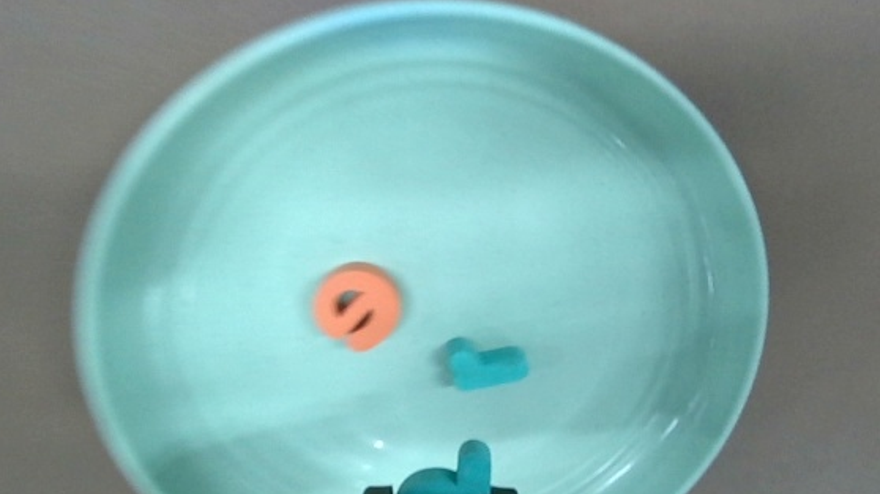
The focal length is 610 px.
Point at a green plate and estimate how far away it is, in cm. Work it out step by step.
Position in the image: (213, 144)
Edge pixels: (77, 298), (767, 274)
Span in pixels = sqrt((767 - 77)^2 + (298 - 274)^2) = 690 px
Real span: about 19.1 cm
Distance = focal length * real span / span in pixels = 610 * 19.1 / 690 = 16.9 cm
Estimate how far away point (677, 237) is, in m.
0.190
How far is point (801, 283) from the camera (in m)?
0.218
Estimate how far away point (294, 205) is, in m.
0.176
